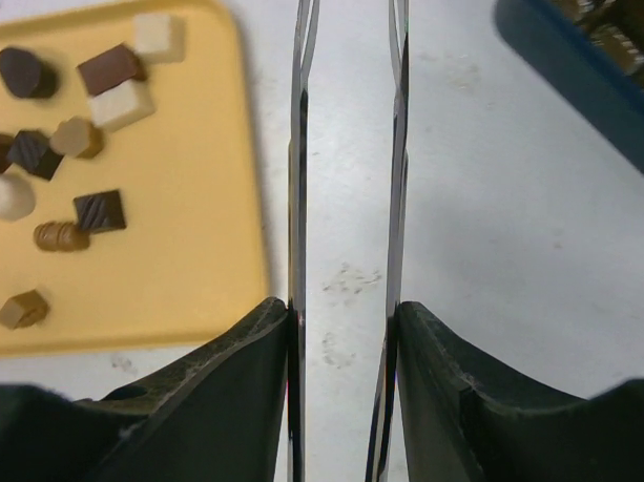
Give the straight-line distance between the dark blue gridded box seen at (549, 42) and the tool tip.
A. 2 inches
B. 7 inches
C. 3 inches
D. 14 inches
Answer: B
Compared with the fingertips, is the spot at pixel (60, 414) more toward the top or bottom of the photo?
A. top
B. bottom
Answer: B
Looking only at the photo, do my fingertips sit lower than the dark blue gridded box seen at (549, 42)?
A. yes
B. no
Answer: A
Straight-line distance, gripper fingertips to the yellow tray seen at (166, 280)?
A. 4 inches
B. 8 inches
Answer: B
